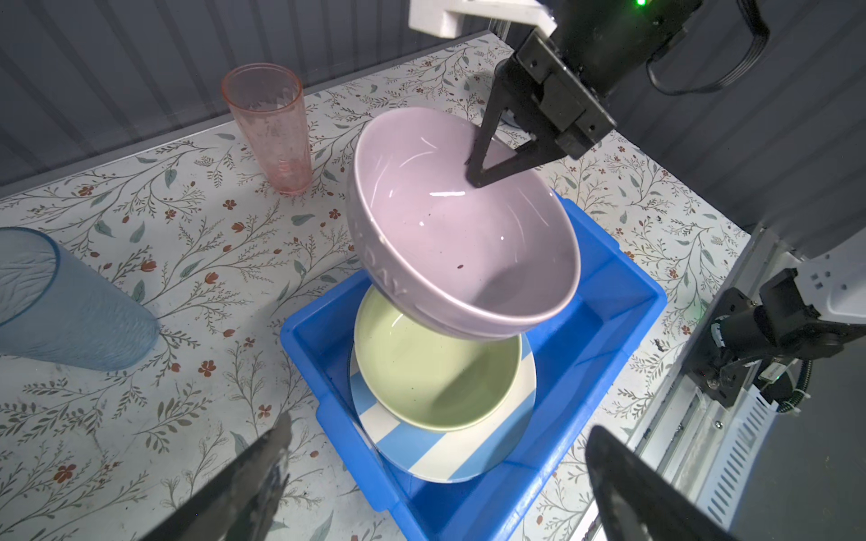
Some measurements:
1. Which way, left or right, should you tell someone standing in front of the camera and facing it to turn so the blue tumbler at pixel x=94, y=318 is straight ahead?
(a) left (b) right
b
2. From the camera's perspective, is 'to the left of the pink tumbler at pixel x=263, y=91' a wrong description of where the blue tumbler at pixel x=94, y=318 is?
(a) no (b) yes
a
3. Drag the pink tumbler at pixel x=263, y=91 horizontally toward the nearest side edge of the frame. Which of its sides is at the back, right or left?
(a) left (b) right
b
